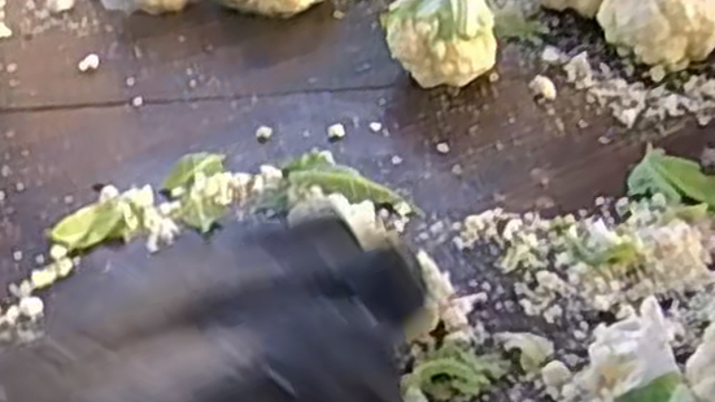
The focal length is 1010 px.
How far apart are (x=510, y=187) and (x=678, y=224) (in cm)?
19.2

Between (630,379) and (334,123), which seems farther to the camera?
(334,123)

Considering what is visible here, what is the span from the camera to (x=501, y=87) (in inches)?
55.44

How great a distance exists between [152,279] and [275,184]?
0.655ft

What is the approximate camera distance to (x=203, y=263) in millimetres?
1067

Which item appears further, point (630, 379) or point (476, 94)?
point (476, 94)

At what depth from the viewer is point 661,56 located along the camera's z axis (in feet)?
4.691

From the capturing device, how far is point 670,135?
130.6cm

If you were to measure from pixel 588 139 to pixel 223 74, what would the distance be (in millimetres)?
506

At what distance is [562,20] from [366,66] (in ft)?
1.191

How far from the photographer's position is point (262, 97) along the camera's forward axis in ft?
4.443

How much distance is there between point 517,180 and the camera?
119.6 centimetres

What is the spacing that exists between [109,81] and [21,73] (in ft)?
0.414

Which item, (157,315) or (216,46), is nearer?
(157,315)

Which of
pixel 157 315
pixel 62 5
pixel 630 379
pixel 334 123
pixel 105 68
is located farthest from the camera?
pixel 62 5

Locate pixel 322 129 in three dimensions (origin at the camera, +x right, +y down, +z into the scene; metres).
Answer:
(-0.044, -0.091, 1.288)

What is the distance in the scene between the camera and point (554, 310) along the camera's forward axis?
100.2 cm

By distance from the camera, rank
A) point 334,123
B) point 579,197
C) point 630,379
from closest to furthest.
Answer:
point 630,379 < point 579,197 < point 334,123

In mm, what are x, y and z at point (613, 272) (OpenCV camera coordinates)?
(266, 75, 1049)

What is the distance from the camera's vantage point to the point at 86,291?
3.328ft

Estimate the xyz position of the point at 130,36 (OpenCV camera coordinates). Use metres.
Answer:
(-0.338, -0.245, 1.517)

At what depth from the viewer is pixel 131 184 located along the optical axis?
1156 mm

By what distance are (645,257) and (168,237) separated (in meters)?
0.506
